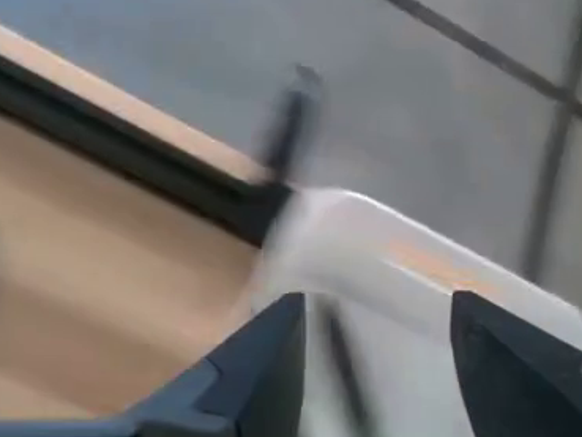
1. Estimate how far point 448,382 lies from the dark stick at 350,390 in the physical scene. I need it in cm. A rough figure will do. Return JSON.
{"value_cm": 5}
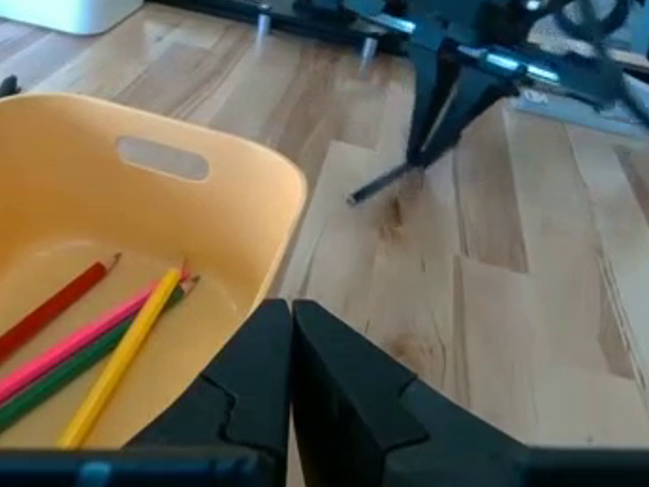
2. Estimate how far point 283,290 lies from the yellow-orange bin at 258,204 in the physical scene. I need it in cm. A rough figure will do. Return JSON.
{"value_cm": 6}
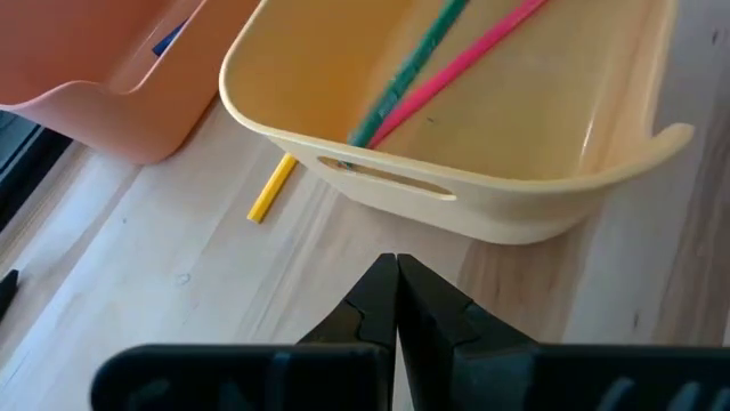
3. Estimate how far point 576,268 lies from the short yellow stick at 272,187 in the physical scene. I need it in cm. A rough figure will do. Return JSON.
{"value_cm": 15}
